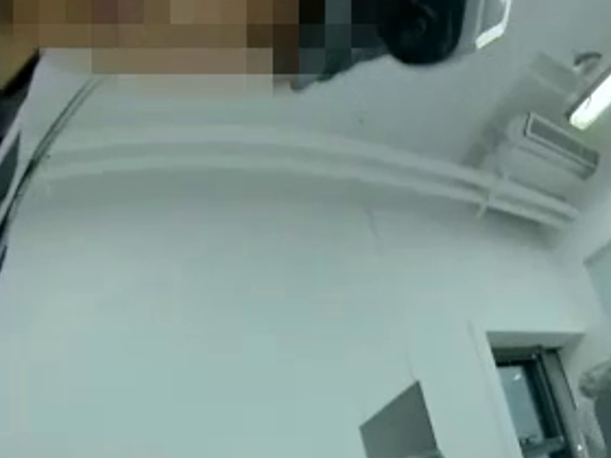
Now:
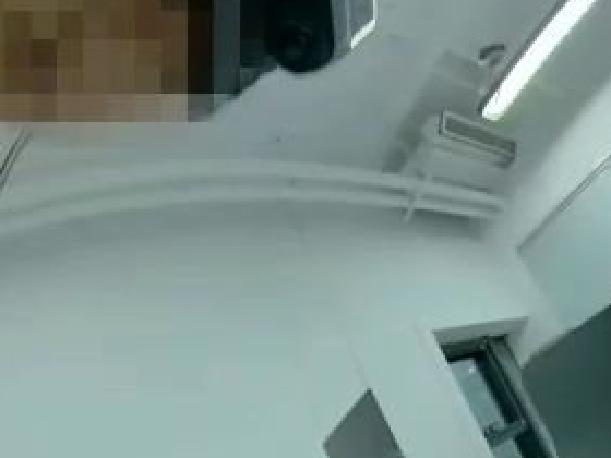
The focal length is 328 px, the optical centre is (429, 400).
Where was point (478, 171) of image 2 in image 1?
[557, 177]
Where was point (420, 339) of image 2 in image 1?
[472, 339]
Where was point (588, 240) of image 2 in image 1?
out of view
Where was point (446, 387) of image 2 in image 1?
[491, 391]
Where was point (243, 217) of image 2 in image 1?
[316, 191]
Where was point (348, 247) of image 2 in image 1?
[415, 236]
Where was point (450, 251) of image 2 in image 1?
[516, 255]
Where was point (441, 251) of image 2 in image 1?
[508, 254]
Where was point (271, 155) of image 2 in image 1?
[351, 135]
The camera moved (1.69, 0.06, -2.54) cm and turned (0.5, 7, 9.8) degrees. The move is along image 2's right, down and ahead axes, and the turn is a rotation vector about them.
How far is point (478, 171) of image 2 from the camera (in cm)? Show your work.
In image 1: (557, 177)
Lens distortion: too large to triangulate
Estimated depth ≈ 252.5 cm
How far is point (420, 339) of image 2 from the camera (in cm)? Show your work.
In image 1: (472, 339)
Lens distortion: small
Corrected for the turn = (472, 339) rotated by (-0.5, -7, -9.8) degrees = (421, 339)
Parallax in x = 421 - 420 = 1 px, too small to triangulate
Estimated depth ≈ 215.0 cm
